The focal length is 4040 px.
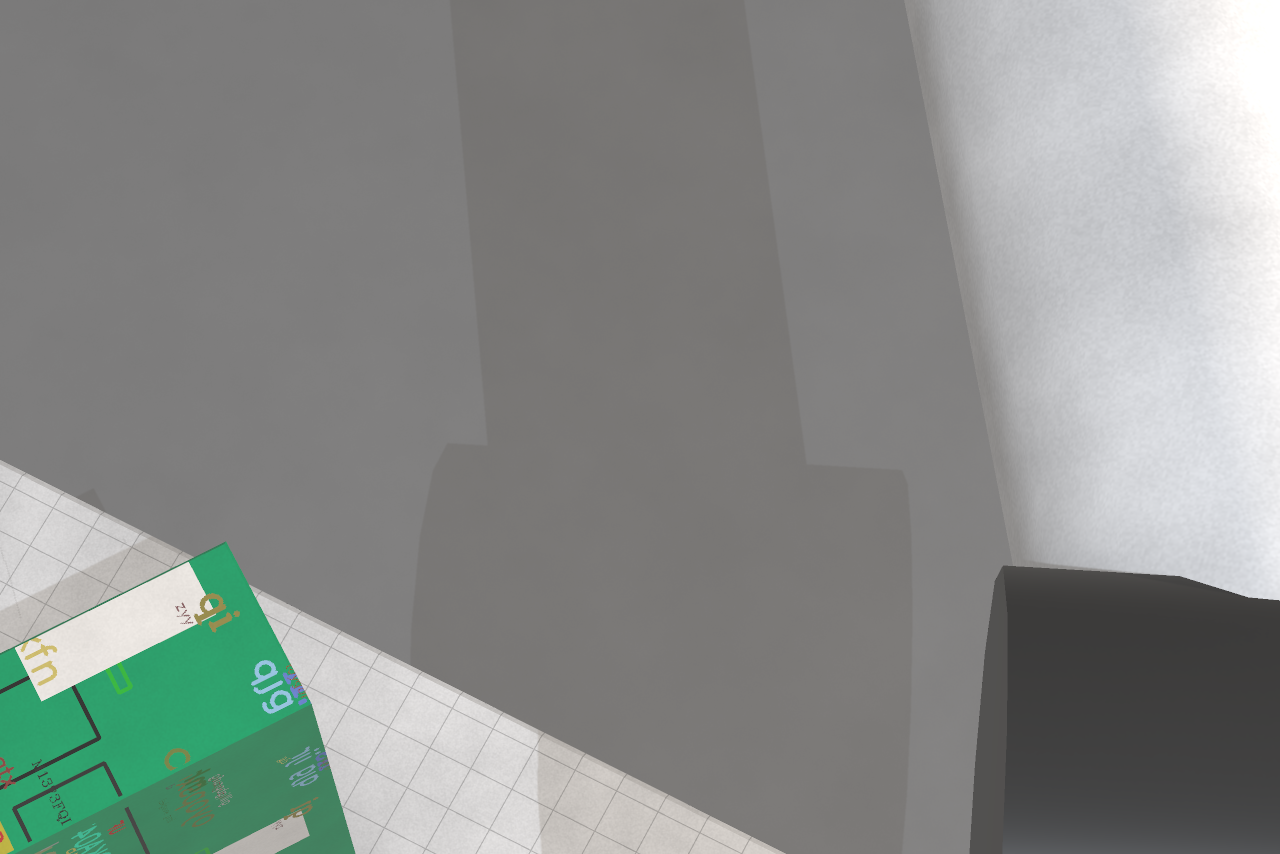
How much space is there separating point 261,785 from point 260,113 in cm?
97.8

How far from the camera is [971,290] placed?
27.27 inches

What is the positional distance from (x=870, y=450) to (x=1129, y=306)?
134.4 centimetres

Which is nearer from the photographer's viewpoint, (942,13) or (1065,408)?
(1065,408)

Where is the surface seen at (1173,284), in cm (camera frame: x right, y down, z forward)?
(8.6, -2.3, 65.1)

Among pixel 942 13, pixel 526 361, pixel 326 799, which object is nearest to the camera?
pixel 942 13

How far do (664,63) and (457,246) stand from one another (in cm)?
14.6

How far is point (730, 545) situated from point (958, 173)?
1.28 metres

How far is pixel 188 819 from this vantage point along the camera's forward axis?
1125 millimetres

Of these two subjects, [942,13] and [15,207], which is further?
[15,207]

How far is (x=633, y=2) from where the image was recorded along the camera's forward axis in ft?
6.86

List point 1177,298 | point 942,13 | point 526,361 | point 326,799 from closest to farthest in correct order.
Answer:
point 1177,298
point 942,13
point 326,799
point 526,361

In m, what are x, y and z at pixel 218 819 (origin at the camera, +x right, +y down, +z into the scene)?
(-0.119, 0.111, 1.138)

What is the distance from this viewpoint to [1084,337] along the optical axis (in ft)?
2.15

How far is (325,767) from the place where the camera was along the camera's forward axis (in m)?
1.15

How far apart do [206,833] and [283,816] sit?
2.9 centimetres

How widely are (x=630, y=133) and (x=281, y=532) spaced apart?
0.28 metres

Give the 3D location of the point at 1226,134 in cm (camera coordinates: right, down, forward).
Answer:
(9.7, -4.8, 66.8)

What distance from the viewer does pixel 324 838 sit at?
1.20m

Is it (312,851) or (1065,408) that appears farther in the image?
(312,851)

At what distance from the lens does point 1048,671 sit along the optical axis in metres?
0.60

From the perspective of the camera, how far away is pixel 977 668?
6.410 ft

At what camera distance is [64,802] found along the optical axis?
108.3 cm
